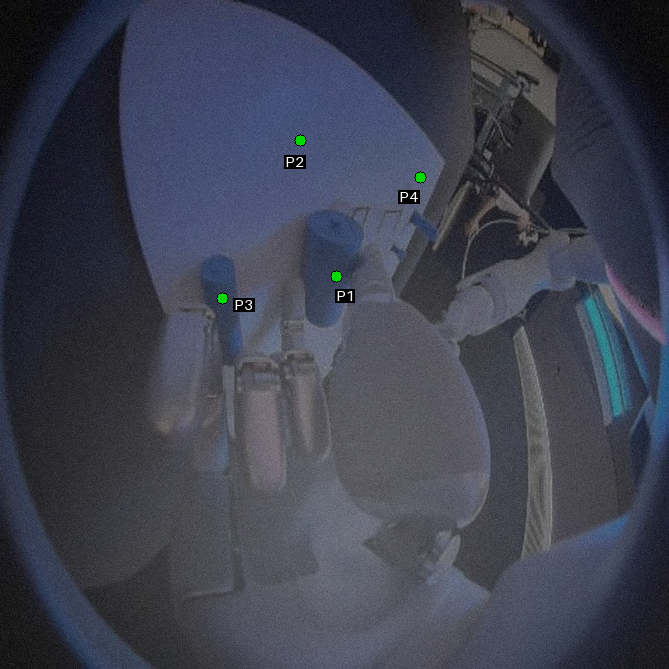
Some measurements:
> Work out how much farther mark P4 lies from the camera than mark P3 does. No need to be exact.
About 12 centimeters
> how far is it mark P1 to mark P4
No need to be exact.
About 19 centimeters
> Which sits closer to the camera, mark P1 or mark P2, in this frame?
Mark P2
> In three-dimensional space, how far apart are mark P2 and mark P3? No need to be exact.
About 7 centimeters
